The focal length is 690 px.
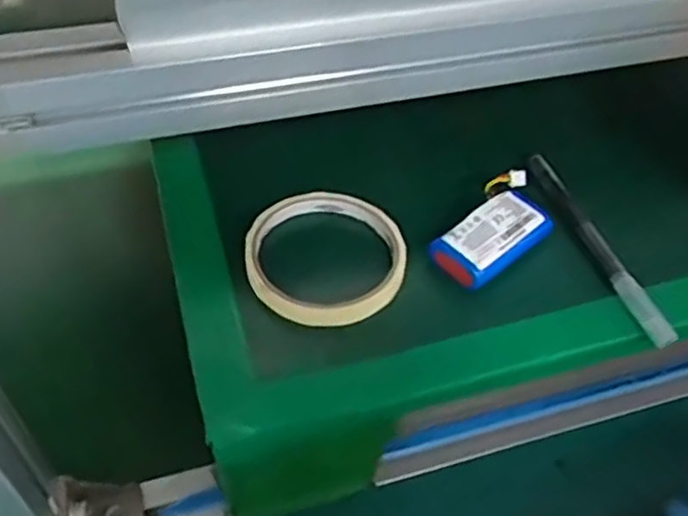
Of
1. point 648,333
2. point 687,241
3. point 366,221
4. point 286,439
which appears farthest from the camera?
point 687,241

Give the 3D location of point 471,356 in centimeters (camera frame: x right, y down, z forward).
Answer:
(6.6, 5.1, 36.1)

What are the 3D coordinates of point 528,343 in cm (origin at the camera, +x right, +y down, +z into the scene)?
(9.6, 4.5, 36.3)

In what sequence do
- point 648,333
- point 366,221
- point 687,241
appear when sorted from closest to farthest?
point 648,333, point 366,221, point 687,241

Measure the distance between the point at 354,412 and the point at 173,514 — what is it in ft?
0.458

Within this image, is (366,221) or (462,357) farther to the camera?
(366,221)

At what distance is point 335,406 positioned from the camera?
1.093 feet

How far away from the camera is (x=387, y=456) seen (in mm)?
423

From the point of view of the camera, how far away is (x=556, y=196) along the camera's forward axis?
433 millimetres

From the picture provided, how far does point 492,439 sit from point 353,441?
111 mm

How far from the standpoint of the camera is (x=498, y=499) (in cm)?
42.1

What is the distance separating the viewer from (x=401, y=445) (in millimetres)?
428

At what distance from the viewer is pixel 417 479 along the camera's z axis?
1.378 ft

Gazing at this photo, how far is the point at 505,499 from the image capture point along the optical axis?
1.382ft

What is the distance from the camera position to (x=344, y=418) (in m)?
0.336

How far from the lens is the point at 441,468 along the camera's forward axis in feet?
1.399

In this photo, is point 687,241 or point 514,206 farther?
point 687,241

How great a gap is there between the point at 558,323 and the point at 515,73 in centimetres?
14.6

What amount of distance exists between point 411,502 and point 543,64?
27.1 centimetres

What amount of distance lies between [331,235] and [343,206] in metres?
0.027

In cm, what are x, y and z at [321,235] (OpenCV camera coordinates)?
(-1.4, -1.4, 42.8)

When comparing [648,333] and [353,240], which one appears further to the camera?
[353,240]

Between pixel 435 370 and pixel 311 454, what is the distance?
7.8 cm
